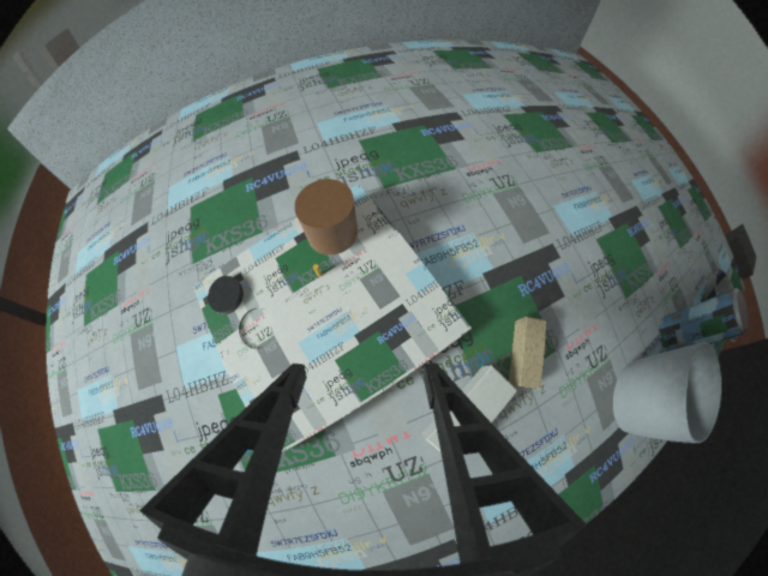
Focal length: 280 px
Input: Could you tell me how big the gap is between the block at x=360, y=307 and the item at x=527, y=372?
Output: approx. 5 centimetres
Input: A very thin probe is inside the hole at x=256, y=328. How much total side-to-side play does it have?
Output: approx. 4 centimetres
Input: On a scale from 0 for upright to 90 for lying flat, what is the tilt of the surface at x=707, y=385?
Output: approx. 0°
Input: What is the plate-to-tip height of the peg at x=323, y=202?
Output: approx. 5 centimetres
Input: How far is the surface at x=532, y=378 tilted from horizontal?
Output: approx. 0°
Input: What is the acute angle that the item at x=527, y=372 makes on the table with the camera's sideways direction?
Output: approx. 78°
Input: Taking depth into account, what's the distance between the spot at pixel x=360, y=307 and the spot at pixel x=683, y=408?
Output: approx. 31 centimetres
